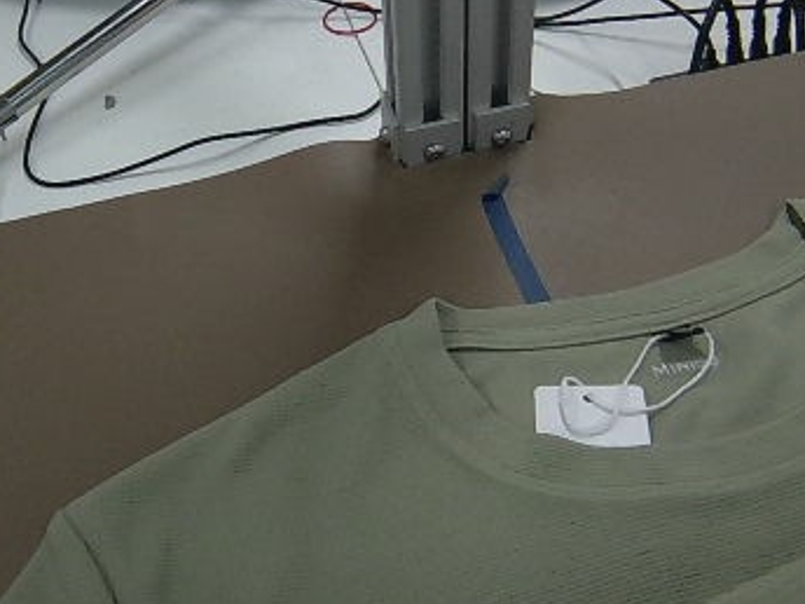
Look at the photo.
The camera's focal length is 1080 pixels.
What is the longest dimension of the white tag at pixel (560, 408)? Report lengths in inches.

1.6 in end to end.

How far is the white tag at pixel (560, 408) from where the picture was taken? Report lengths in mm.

Depth: 408 mm.

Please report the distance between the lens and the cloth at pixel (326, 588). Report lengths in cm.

Looks like 36.5 cm.

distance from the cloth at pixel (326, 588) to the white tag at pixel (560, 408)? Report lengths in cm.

About 11.4 cm.

